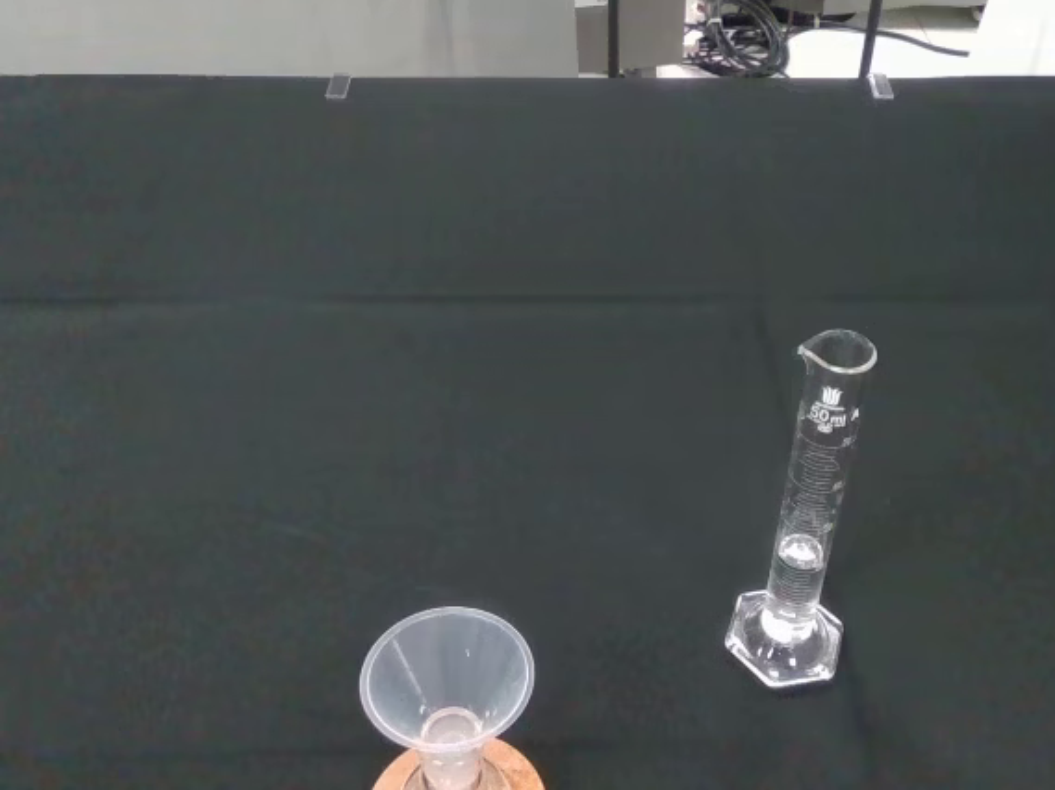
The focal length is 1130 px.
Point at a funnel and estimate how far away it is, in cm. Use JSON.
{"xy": [449, 675], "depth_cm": 43.9}
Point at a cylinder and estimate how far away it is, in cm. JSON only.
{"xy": [814, 514], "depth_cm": 51.9}
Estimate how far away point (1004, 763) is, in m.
0.545
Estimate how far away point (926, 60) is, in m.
2.608
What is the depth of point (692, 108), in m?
1.026
